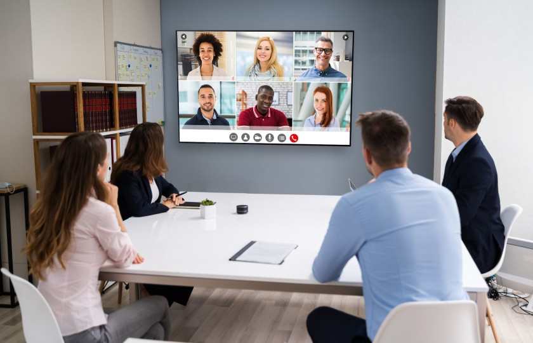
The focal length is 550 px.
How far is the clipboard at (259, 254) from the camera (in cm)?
260.4
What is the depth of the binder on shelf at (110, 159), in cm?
439.1
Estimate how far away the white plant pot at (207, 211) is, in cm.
335.5
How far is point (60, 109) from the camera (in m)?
3.914
